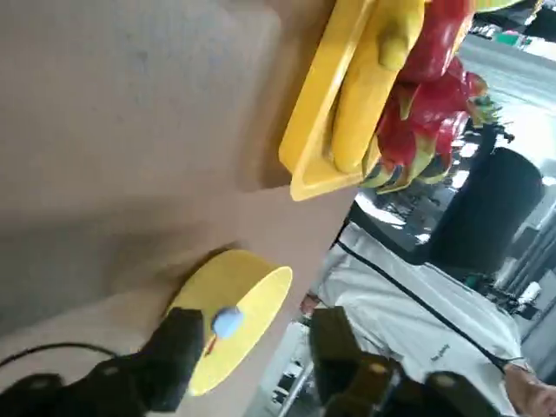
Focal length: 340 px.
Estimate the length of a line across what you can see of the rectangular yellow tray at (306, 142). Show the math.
Actual span ≈ 14.1 cm
Opposite edges: (322, 193), (328, 22)
Span in the image = √((328 − 322)² + (193 − 22)²) = 171 px
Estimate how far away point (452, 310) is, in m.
1.00
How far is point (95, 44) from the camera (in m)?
0.11
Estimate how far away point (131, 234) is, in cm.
17.4
